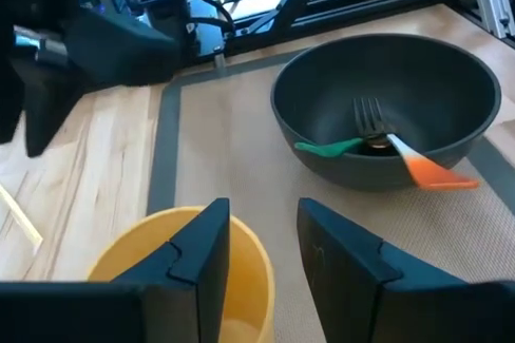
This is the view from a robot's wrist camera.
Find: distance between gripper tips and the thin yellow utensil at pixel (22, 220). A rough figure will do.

Roughly 31cm.

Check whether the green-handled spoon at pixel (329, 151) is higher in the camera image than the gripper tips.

Yes.

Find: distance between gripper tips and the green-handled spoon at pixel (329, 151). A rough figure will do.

Roughly 11cm.

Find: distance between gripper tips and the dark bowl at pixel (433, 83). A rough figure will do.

Roughly 23cm.

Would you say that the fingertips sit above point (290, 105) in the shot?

No.

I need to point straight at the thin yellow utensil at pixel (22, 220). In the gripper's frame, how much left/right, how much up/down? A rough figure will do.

22cm left, 12cm down.

